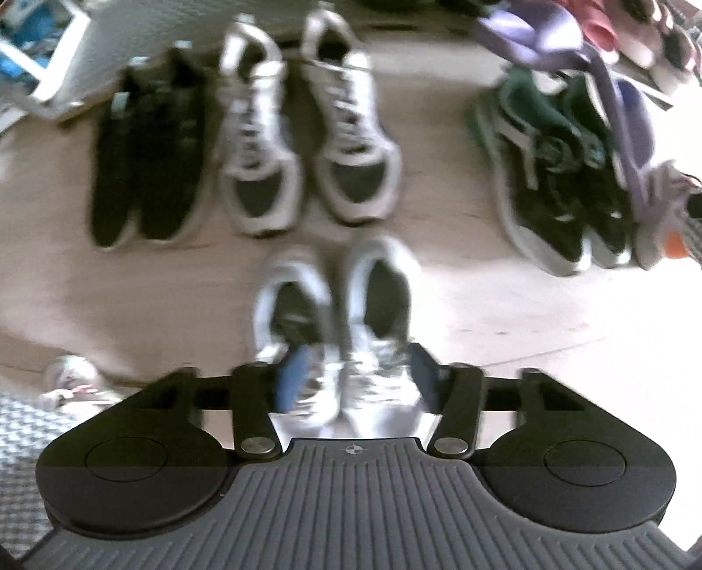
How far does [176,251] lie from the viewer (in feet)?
1.095

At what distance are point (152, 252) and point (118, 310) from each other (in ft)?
0.298

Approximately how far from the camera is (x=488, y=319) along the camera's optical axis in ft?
1.167

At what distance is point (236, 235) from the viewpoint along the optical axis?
1.117ft

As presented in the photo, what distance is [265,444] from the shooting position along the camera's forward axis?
61mm

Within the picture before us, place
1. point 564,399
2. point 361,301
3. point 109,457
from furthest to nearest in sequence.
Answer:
point 361,301 > point 564,399 > point 109,457

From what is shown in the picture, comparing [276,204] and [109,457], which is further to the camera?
[276,204]

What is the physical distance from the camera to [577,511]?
35mm

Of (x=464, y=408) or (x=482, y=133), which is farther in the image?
(x=482, y=133)

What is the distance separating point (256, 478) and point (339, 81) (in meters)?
0.344

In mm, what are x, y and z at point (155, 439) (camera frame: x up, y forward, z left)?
(-36, 55, 45)

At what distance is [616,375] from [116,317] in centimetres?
71.0

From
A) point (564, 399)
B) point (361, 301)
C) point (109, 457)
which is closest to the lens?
point (109, 457)

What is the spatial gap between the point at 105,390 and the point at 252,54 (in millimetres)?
459

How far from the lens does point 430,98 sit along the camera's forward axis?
0.367 m

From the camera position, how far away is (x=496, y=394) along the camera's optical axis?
0.080 metres

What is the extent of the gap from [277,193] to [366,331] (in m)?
0.159

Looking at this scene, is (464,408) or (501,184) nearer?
(464,408)

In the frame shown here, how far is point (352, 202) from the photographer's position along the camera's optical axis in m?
0.314

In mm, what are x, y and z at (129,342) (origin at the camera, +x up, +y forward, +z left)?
(-79, 324, 284)

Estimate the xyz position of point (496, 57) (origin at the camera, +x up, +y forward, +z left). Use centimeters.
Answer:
(34.4, 37.7, -21.6)

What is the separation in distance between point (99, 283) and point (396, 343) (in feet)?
1.234

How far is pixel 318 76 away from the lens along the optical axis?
0.965 ft
